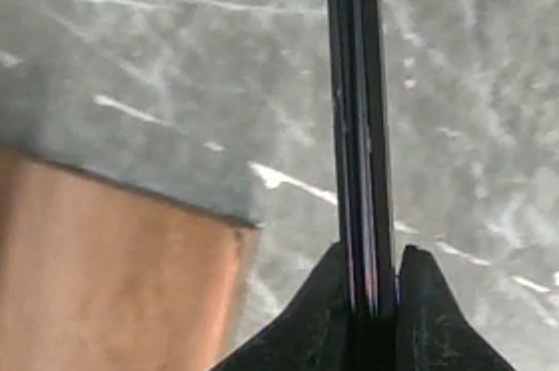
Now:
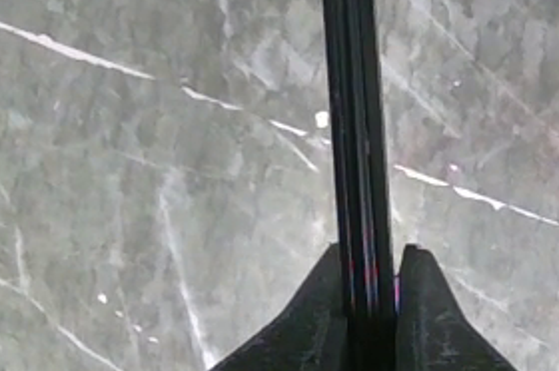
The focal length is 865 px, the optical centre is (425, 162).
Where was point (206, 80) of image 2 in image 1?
[459, 237]
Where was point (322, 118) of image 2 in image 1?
out of view
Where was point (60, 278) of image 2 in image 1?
out of view
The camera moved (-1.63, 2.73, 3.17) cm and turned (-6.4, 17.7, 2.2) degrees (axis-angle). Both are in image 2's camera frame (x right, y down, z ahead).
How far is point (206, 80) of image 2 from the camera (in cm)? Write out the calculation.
Match in image 1: (459, 237)
Lens distortion: small
With the camera's turn undone = (459, 237) rotated by (6.4, -17.7, -2.2) degrees = (187, 144)
Disparity in y = 144 - 80 = 64 px
Pixels from centre = 144 - 162 = -18 px
Depth = (focal length * move down - pixels from centre * move ahead) / disparity = (865 * 2.73 - (-18) * 3.17) / 64 = (2361.45 - (-57.06)) / 64 = 2418.51 / 64 = 37.8 cm
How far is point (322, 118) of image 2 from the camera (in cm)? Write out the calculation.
Match in image 1: out of view, so can't triangulate
Depth ~ 37.8 cm
